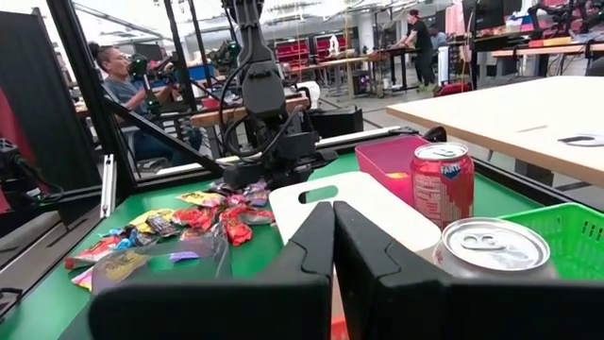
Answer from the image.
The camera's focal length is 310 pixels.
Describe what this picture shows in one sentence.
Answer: A robot's gripper reaches over a green work surface with drink cans, a white cutting board, colorful wrapped packets and plastic containers, while people work in a large workshop behind.
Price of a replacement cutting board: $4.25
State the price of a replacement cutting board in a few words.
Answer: $4.25
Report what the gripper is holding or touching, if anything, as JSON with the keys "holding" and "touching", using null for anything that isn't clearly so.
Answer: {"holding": null, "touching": null}
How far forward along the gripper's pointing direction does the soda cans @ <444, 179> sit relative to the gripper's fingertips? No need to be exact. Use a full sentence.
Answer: Only counting the approach direction, the soda cans @ <444, 179> are forward of the fingertip plane by 197 millimetres.
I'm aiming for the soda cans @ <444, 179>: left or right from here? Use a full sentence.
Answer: With respect to the fingers, the soda cans @ <444, 179> are located on the right.
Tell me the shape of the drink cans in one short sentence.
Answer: The drink cans are cylindrical.
